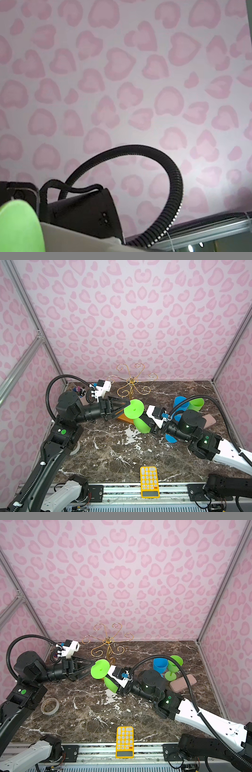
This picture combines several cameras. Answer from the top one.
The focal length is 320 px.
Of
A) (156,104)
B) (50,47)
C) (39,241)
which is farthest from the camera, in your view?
(156,104)

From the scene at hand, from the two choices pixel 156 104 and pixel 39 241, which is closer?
pixel 39 241

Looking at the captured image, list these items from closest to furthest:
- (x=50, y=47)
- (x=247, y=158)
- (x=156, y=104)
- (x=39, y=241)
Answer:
(x=39, y=241) < (x=50, y=47) < (x=156, y=104) < (x=247, y=158)

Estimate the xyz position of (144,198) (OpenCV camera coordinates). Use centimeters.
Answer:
(3.8, 17.7, 87.5)

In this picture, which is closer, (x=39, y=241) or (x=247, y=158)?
(x=39, y=241)

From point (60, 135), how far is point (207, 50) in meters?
0.40

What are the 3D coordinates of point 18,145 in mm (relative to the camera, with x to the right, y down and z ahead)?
(-273, 46, 769)

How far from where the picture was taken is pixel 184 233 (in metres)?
0.89

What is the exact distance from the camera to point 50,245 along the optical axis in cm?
20.1

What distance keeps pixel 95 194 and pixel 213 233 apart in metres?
0.68

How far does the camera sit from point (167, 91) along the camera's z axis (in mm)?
845

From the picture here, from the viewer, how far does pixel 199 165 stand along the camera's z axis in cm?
89.5

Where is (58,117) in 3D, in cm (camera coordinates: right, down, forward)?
(-17.0, -1.9, 78.5)

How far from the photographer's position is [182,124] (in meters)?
0.87

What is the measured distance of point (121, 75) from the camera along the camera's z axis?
0.81m

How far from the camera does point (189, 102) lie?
0.86 m

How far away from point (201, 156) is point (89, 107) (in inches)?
11.97

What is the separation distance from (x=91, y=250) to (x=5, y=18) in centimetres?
65.0

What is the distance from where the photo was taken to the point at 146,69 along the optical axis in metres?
0.82

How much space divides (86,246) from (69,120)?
2.017 feet

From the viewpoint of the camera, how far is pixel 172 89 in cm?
84.6

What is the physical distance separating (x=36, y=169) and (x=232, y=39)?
548 mm
